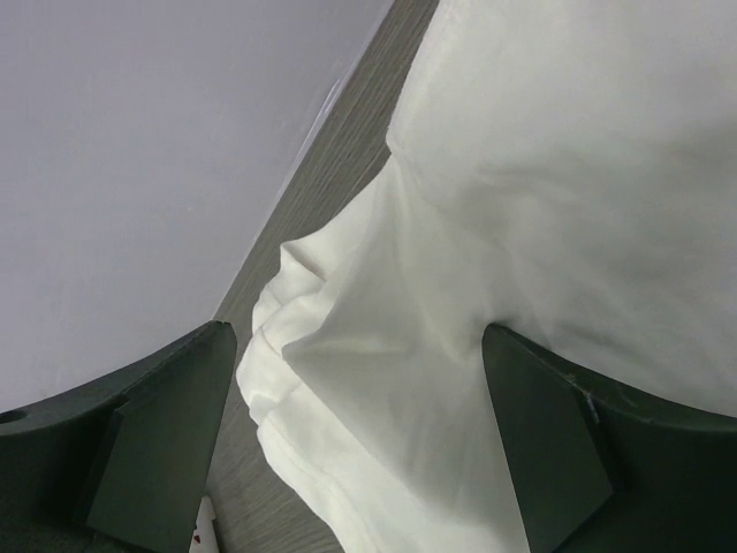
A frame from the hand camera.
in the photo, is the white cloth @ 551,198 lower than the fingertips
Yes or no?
no
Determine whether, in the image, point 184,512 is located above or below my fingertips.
below
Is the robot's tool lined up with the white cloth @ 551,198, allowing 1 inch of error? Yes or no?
no
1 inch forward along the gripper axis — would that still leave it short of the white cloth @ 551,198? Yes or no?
no
